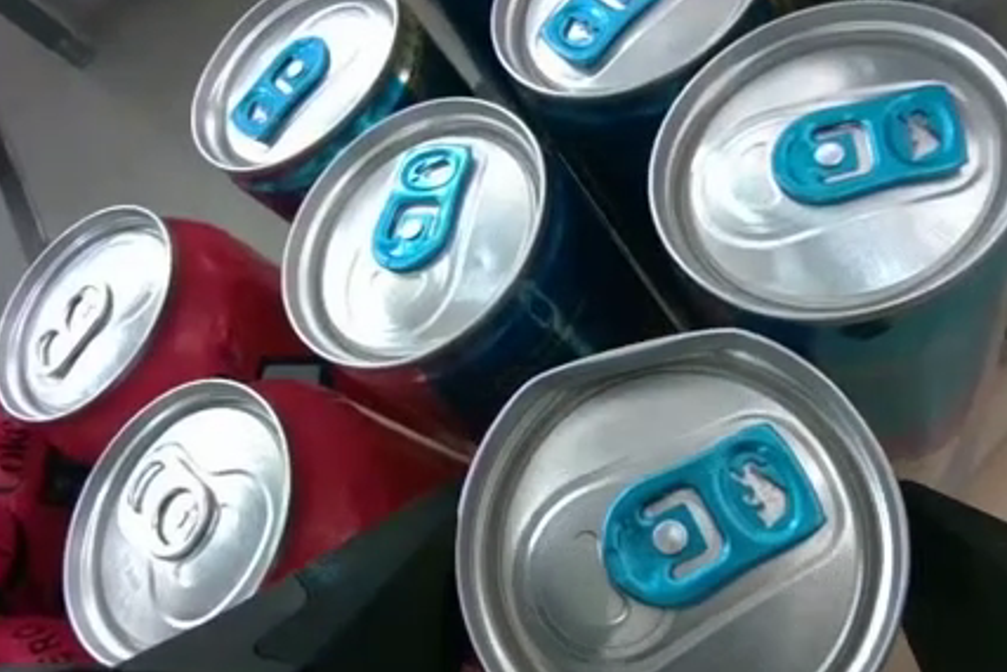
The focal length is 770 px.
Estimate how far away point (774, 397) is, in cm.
8.9
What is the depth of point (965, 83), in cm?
10.1
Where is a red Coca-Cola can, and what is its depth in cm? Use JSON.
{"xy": [142, 312], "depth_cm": 16.6}
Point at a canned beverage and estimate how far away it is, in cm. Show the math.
Location: (326, 60)
Edges: (207, 158), (410, 13)
Size in pixels = √((410 - 207)² + (158 - 13)²) = 249 px
True size ≈ 5.0 cm
Distance = focal length · true size / size in pixels = 770 · 5.0 / 249 = 15.5 cm
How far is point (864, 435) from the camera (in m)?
0.08
